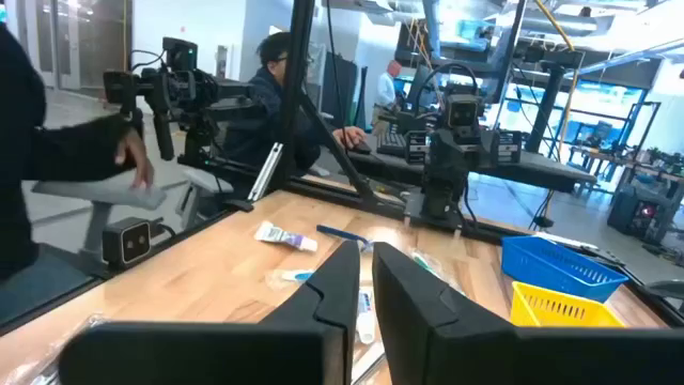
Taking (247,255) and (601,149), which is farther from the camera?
(601,149)

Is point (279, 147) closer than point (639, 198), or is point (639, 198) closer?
point (279, 147)

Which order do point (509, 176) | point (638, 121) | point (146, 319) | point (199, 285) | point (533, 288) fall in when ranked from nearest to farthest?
point (146, 319), point (199, 285), point (533, 288), point (509, 176), point (638, 121)

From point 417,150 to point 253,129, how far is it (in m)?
0.461

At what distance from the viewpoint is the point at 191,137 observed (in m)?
0.850

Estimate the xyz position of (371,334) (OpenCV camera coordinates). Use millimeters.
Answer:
(33, 143, 355)

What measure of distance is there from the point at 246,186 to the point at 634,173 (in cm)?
478.0

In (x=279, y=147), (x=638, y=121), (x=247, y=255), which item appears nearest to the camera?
(x=247, y=255)

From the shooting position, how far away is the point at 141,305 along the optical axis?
1.159 ft

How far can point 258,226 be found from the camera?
59.3 centimetres

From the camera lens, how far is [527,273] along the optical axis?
0.555m

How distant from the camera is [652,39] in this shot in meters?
3.594

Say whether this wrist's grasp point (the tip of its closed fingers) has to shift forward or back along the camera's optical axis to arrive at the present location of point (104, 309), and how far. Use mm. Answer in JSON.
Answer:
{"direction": "forward", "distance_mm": 229}

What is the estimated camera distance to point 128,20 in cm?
380.8

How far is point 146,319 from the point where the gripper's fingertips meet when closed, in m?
0.319

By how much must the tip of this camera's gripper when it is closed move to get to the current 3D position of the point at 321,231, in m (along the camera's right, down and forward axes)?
(-0.043, 0.047, 0.512)

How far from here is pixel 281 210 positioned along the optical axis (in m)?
0.685

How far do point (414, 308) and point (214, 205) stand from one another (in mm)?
631

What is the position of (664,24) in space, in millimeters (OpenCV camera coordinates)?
(3319, -1742, 3524)

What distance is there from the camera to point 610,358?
3.4 cm

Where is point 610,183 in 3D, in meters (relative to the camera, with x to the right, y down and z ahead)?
(3.328, -0.140, 4.209)

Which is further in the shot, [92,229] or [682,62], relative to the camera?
[682,62]

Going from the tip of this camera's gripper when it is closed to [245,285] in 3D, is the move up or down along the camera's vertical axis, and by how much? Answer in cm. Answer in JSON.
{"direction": "down", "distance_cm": 9.1}

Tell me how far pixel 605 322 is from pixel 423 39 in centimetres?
389.2

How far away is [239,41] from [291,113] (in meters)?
3.773

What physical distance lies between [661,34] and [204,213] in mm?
4917

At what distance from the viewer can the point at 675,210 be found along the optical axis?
3.595 meters
